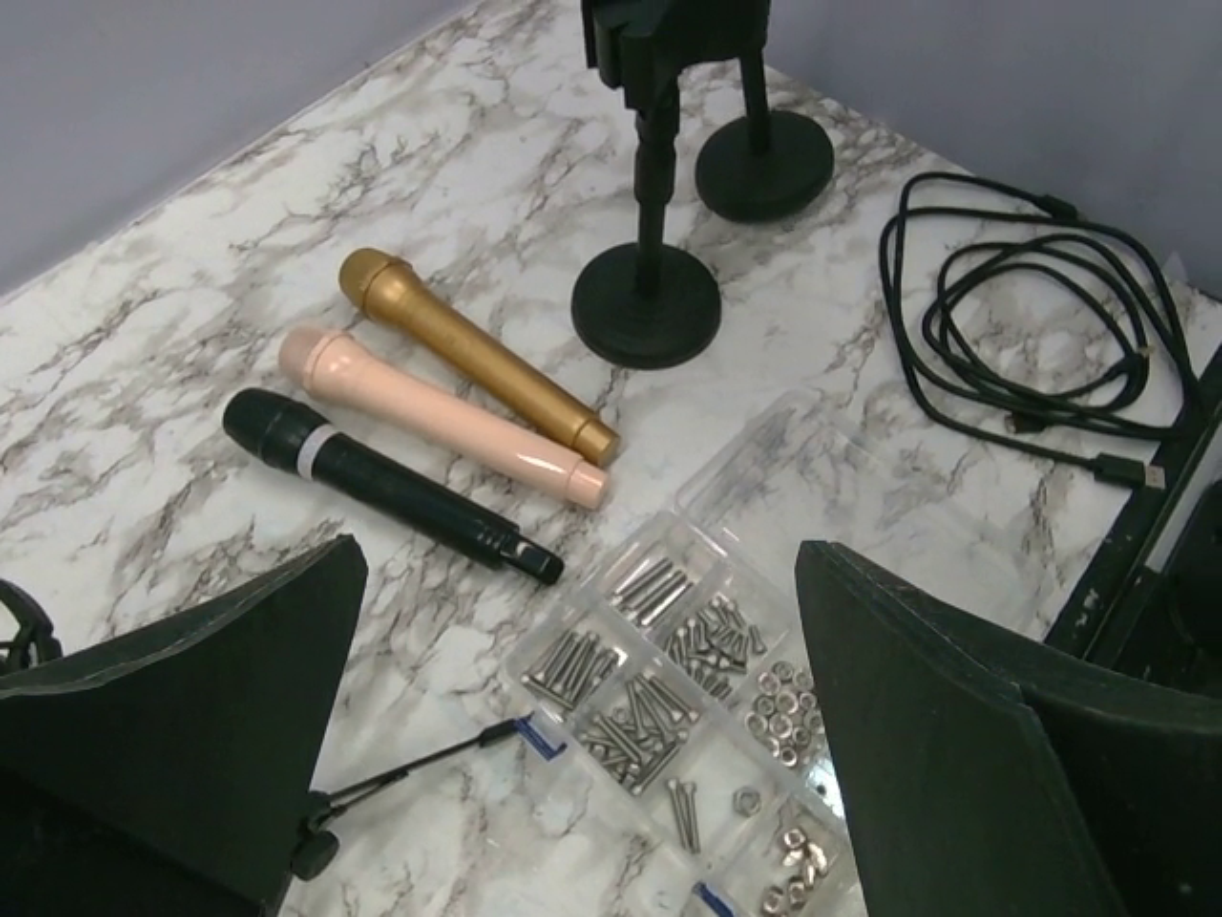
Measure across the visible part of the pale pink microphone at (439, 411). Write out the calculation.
True size ≈ 23.0 cm
Opposite edges: (284, 345), (605, 483)
Size in pixels = √((605 − 284)² + (483 − 345)²) = 349 px
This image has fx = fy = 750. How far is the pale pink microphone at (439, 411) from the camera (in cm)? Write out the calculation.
Depth = focal length × true size ÷ size in pixels = 750 × 23.0 ÷ 349 = 49.4 cm
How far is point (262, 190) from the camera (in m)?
0.609
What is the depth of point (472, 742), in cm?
39.8
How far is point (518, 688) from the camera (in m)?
0.424
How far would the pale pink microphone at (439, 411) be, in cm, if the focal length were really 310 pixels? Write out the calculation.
Depth = focal length × true size ÷ size in pixels = 310 × 23.0 ÷ 349 = 20.4 cm
